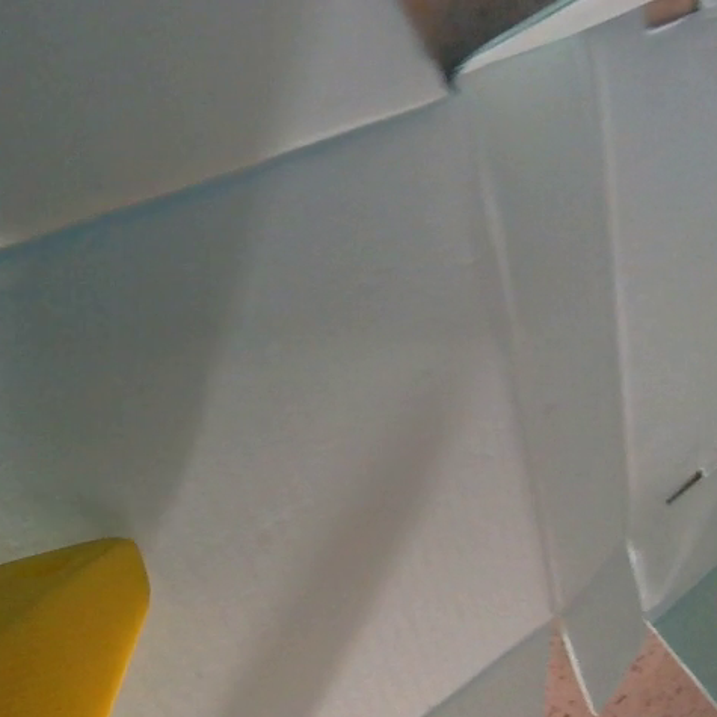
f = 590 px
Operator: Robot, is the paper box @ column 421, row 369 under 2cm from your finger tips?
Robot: no
